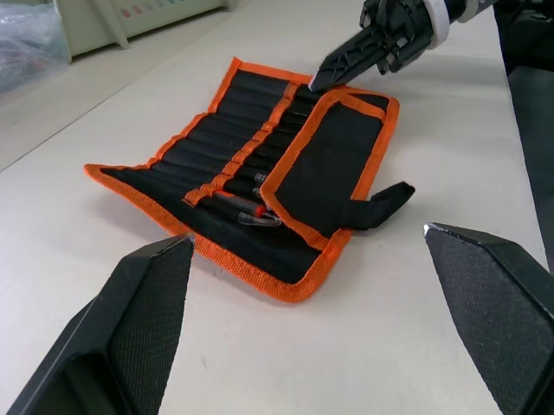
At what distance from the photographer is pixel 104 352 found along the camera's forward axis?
56 mm

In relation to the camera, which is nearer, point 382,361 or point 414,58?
point 382,361

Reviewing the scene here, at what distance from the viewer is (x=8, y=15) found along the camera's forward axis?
352 millimetres

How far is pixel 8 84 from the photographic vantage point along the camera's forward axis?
36.1cm

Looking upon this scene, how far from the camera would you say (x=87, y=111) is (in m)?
0.327

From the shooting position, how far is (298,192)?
0.225 meters

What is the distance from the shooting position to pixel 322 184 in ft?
0.753

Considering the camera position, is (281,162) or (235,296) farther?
(281,162)

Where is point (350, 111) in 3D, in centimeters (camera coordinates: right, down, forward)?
(5.8, -7.5, 27.4)

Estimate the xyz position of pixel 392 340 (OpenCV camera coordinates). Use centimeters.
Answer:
(5.2, 6.2, 15.3)

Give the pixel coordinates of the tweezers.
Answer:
(252, 209)

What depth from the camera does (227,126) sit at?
0.278m

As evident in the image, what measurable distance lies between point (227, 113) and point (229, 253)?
147mm

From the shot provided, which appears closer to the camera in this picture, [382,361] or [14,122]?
[382,361]

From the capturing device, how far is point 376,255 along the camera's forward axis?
0.615 feet

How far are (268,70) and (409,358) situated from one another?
0.859ft

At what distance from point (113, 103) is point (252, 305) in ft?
0.872
